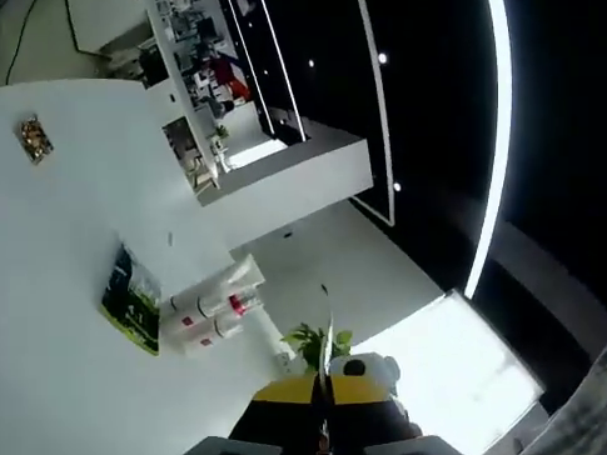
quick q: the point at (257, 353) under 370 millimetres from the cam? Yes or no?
No

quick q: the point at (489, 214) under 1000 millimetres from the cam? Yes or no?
No

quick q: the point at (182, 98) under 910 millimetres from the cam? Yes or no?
No

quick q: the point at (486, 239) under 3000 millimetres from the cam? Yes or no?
Yes

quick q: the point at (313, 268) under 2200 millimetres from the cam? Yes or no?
No

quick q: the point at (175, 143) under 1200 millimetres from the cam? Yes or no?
No

